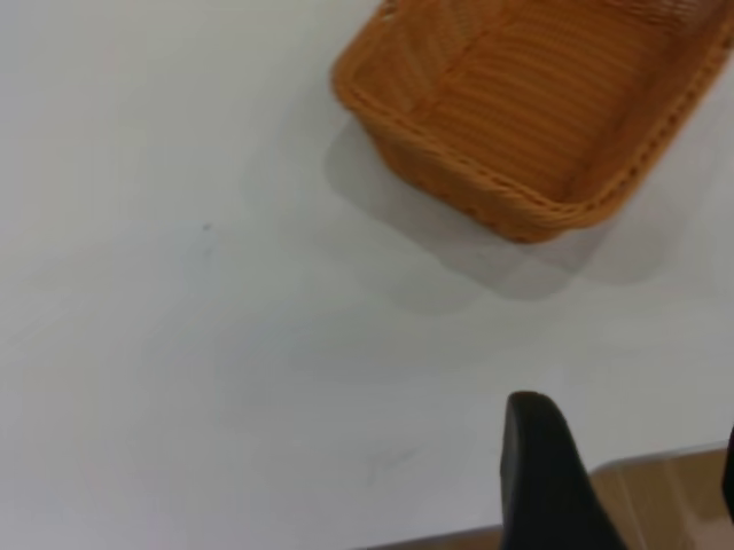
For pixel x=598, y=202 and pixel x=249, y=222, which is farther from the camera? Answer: Pixel x=249, y=222.
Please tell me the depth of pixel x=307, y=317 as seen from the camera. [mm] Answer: About 468 millimetres.
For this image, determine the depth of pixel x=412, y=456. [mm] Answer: About 423 millimetres.
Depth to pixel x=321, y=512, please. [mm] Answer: About 410 millimetres.
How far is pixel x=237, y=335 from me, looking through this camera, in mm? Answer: About 464 millimetres.
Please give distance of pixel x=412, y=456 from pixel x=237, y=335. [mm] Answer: About 139 millimetres.
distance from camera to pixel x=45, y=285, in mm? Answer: About 486 millimetres.
